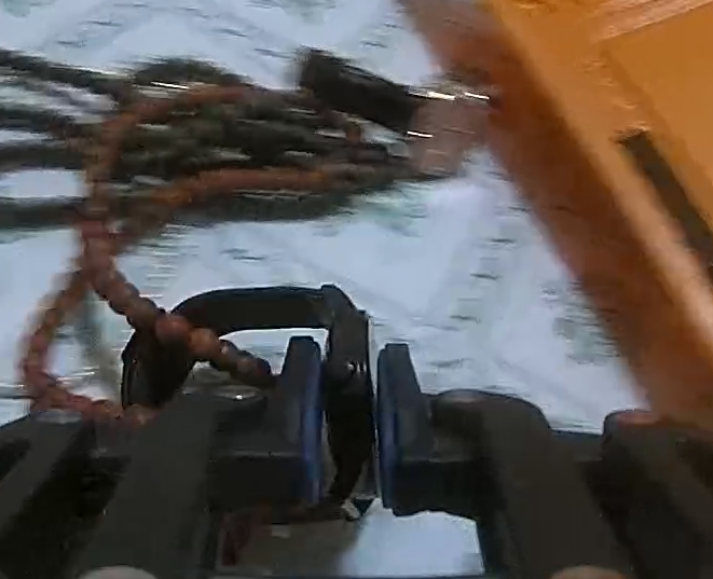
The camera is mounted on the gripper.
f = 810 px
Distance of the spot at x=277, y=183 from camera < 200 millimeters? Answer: No
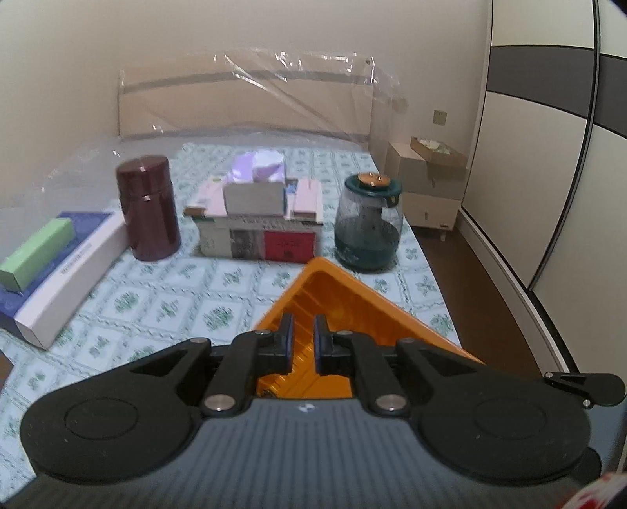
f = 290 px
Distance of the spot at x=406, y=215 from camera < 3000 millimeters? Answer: Yes
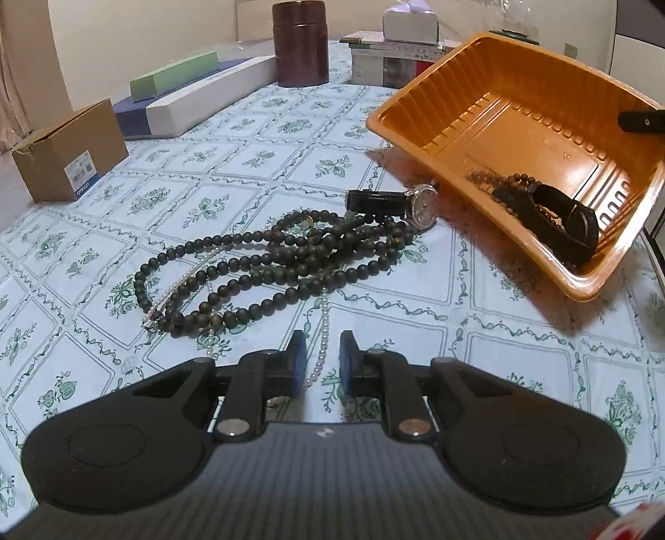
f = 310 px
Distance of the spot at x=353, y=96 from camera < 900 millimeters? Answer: Yes
